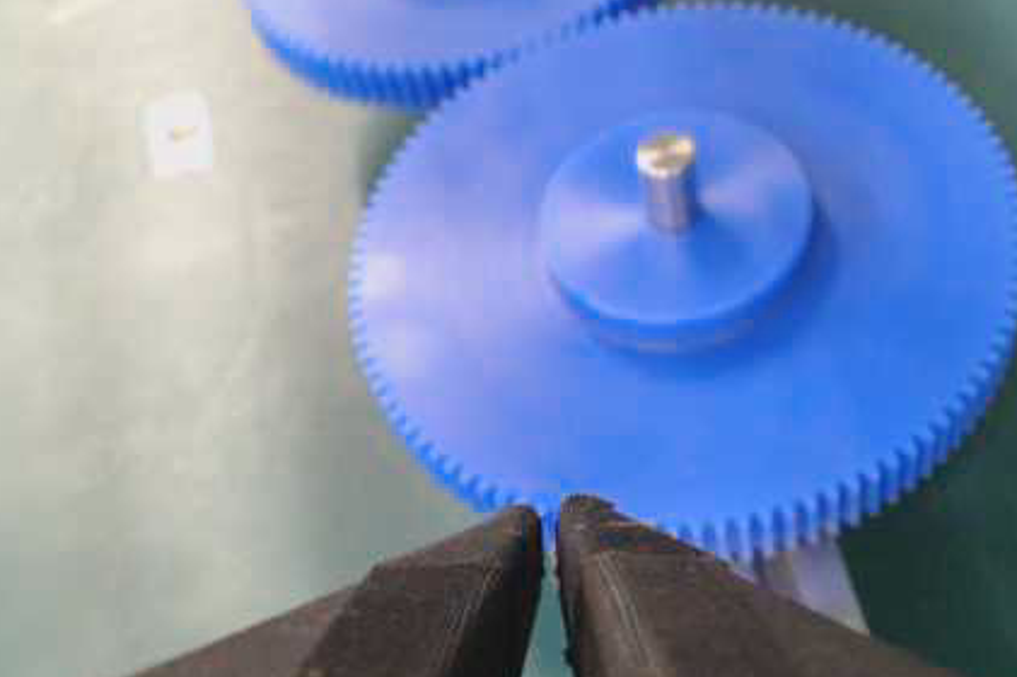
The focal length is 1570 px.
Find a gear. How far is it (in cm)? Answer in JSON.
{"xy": [740, 354], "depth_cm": 33.3}
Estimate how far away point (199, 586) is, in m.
0.387
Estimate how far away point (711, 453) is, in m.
0.323
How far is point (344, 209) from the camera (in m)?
0.443
